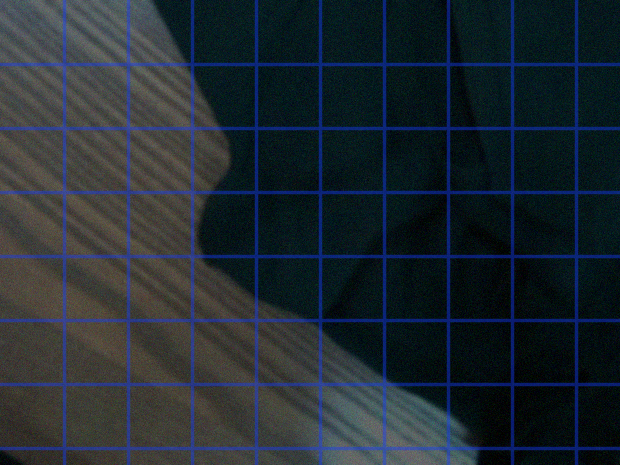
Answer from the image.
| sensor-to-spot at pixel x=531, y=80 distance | 0.276 meters |
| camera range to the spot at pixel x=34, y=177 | 0.309 meters |
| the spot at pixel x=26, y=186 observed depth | 0.310 meters |
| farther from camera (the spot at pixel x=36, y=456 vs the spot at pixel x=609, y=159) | The spot at pixel x=36, y=456 |
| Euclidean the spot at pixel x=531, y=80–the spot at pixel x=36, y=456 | 0.323 meters |
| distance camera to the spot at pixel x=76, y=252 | 0.322 meters |
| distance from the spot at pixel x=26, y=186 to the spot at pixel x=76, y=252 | 0.039 meters |
